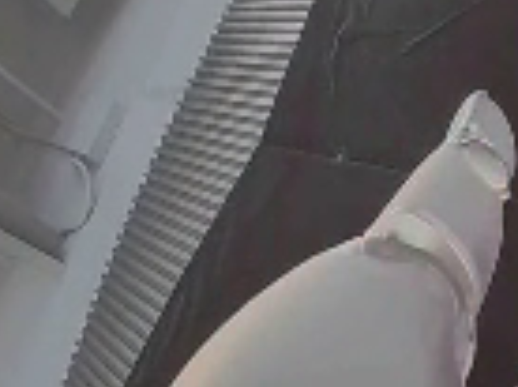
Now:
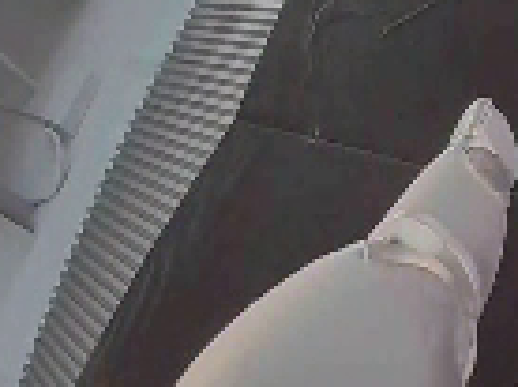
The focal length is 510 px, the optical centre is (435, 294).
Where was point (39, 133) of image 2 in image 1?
[66, 163]
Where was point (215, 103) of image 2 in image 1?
[240, 127]
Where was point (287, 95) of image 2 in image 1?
[311, 117]
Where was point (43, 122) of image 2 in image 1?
[69, 152]
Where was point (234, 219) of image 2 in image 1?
[263, 244]
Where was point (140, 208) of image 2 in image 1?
[169, 234]
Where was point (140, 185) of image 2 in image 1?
[168, 212]
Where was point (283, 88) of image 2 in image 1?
[307, 110]
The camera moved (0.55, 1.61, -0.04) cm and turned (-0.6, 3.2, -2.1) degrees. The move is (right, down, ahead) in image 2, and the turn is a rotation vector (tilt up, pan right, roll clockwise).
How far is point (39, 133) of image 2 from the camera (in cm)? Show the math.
Same point in image 1: (66, 163)
Lens distortion: too large to triangulate
Depth by eye ≈ 165.0 cm
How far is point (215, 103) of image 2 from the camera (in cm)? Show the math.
Same point in image 1: (240, 127)
Lens distortion: too large to triangulate
Depth by eye ≈ 140.4 cm
